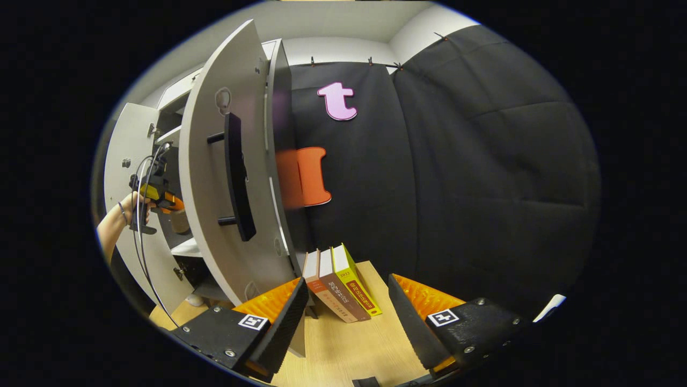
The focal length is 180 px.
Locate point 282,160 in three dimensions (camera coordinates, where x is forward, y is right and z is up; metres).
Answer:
(0.412, -0.161, 0.107)

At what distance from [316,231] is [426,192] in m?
0.625

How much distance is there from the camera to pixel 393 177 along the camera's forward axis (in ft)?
2.782

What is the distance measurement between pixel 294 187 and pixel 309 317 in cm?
54.2

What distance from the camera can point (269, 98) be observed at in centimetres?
32.1

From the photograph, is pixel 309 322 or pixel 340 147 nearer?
pixel 309 322

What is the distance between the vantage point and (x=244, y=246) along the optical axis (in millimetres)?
192

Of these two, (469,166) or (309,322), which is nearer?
(309,322)

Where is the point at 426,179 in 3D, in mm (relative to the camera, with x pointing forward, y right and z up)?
(834, 439, 111)

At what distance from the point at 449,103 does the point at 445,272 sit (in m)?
1.003

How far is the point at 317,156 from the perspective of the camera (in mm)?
783

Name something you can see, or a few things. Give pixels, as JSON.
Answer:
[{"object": "black bar handle", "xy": [236, 177]}, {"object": "wooden table", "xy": [343, 349]}]

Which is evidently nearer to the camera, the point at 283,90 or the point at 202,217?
the point at 202,217

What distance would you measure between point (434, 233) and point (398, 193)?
0.322 meters

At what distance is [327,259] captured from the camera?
46.7 cm

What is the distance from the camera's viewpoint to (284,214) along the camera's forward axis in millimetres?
364

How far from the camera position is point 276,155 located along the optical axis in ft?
1.159

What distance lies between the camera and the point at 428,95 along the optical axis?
2.257ft
